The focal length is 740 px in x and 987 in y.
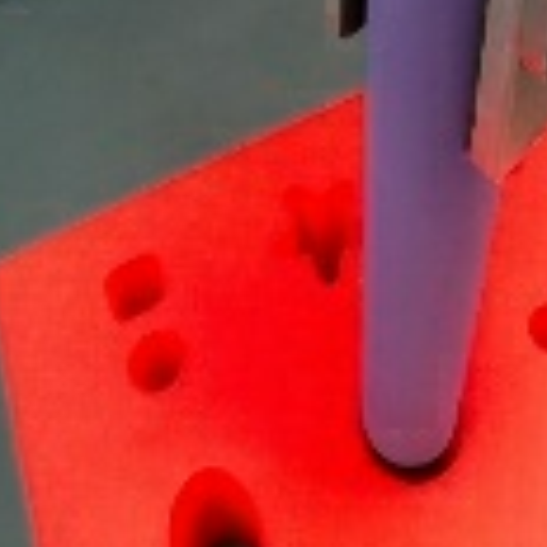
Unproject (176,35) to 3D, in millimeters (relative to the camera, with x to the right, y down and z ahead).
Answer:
(-50, -95, 396)

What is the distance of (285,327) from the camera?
0.262 m

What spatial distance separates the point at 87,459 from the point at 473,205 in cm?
14.8

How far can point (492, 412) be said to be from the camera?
24.2cm

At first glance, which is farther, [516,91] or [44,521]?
[44,521]

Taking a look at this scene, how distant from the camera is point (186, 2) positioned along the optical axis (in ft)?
1.332

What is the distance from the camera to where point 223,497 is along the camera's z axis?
0.841 ft

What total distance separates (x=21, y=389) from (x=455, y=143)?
17.4 cm

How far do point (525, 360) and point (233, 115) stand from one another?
181 mm

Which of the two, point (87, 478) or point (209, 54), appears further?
point (209, 54)

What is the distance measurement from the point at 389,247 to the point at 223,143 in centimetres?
20.2

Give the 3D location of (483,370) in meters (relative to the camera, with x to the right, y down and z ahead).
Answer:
(0.072, 0.025, 0.249)

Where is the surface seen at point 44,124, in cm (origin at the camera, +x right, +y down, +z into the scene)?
(-11.0, -5.5, 37.7)

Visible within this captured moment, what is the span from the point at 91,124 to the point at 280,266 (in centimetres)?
14.6

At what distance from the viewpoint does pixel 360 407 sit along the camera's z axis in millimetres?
247

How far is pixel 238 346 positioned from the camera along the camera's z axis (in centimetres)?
26.1

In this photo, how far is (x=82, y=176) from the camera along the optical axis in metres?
0.361

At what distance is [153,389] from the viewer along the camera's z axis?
27.6 cm

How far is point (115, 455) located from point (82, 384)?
0.024m

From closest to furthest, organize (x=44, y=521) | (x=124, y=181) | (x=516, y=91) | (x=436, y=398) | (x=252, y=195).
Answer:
(x=516, y=91) → (x=436, y=398) → (x=44, y=521) → (x=252, y=195) → (x=124, y=181)

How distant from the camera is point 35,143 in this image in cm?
37.2

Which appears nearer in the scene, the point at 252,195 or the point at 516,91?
the point at 516,91

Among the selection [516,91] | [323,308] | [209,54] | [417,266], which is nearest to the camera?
[516,91]
